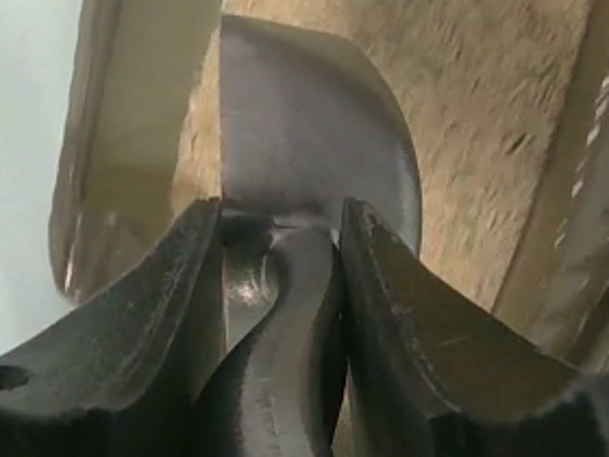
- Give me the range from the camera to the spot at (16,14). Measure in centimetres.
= 56.6
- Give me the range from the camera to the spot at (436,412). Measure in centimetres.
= 6.2
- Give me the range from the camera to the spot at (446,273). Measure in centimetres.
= 36.3
